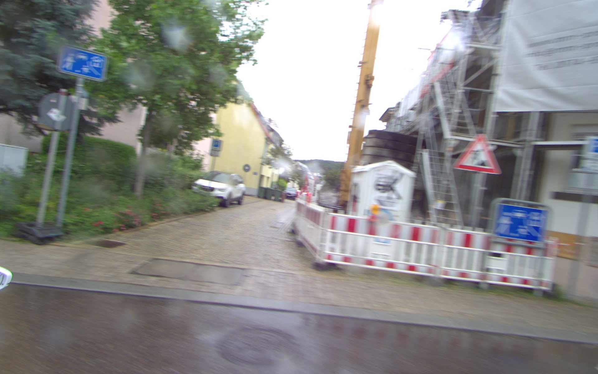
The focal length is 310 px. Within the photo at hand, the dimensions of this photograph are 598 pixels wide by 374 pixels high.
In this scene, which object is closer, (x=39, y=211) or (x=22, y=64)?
(x=39, y=211)

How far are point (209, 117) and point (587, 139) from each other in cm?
954

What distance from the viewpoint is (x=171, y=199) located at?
32.3 ft

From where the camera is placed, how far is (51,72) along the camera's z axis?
7.05 m

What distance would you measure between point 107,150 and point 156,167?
3.79 metres

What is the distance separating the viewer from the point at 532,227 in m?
5.70

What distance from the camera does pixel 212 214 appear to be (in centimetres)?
1153

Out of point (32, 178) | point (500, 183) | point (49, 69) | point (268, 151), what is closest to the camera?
point (32, 178)

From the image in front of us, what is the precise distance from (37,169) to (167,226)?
9.89 feet

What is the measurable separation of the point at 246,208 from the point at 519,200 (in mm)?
11837

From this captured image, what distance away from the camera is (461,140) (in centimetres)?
683

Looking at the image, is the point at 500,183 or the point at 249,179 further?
the point at 249,179

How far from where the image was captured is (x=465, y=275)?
5.70 metres

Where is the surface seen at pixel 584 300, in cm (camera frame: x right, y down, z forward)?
(553, 198, 599)

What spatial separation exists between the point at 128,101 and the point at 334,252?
20.1 feet

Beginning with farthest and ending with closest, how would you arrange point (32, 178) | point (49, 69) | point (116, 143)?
point (116, 143) > point (49, 69) > point (32, 178)

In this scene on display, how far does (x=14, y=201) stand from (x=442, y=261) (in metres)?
9.49

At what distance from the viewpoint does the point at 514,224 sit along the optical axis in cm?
569

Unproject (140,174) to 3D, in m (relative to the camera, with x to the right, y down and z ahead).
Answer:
(-4.51, -0.56, 8.65)

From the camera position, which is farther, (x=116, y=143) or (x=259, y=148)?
(x=259, y=148)

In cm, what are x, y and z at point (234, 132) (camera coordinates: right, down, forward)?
(-658, -601, 3044)

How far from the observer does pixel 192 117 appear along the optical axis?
969cm

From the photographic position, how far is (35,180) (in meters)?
6.21
